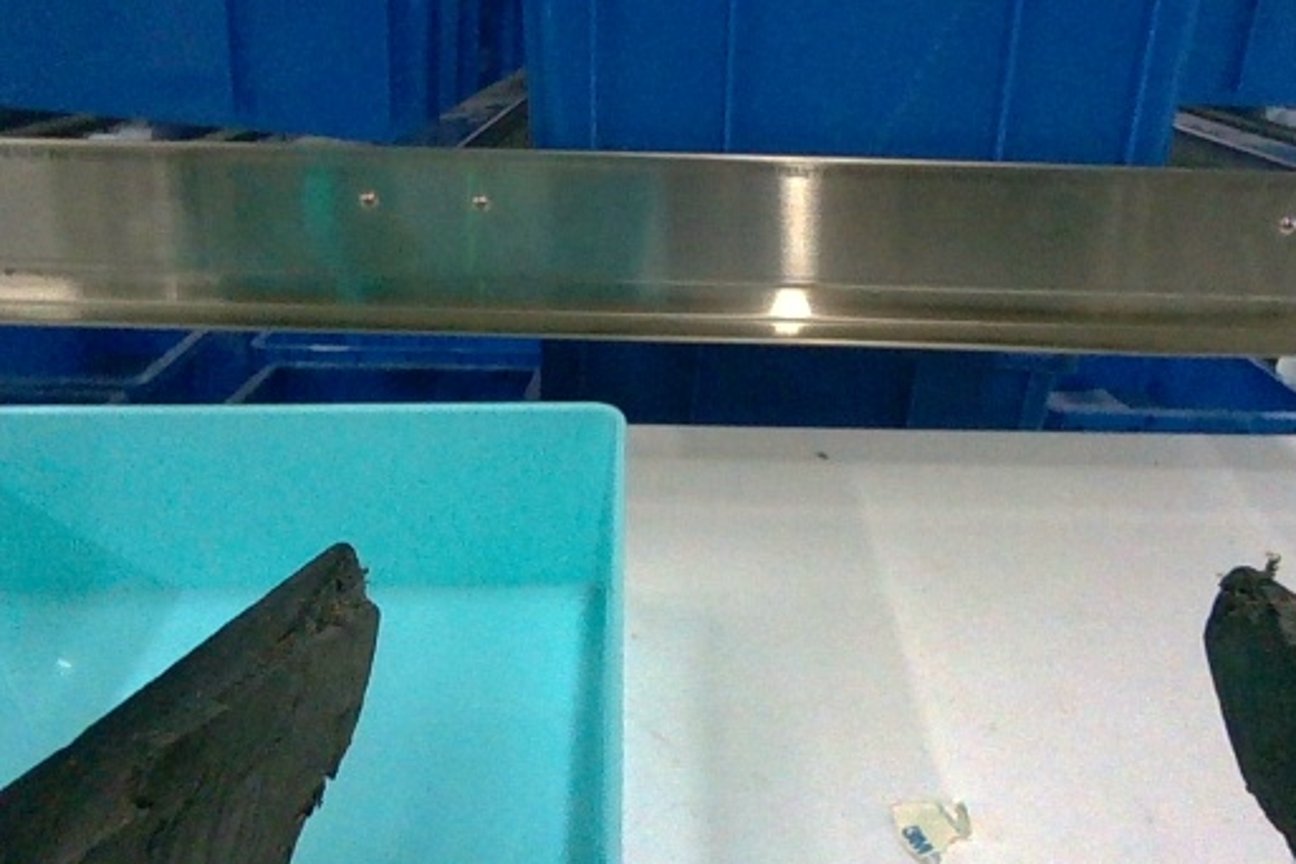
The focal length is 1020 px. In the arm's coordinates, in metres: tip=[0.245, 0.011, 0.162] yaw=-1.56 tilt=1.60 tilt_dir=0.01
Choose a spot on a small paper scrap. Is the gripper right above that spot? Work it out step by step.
Small paper scrap: pixel (933, 829)
Where the gripper would land: below the image
Error right in the image ≈ 0.080 m
Error up in the image ≈ 0.168 m
Image right, in the arm's axes = (cos(yaw), sin(yaw)) = (cos(-1.56), sin(-1.56)) = (0.011, -1.000)
Image up, in the arm's axes = (-sin(yaw), cos(yaw)) = (1.000, 0.011)
Move = error right × image right + error up × image up = 0.080 × (0.011, -1.000) + 0.168 × (1.000, 0.011) = (0.169, -0.078) m
Target = tip + move = (0.245, 0.011) + (0.169, -0.078) = (0.414, -0.067) m
Distance to move = √(0.169² + (-0.078)²) = 0.186 m
Lined up (within 0.02 m)? 0.186 ≥ 0.02, so no
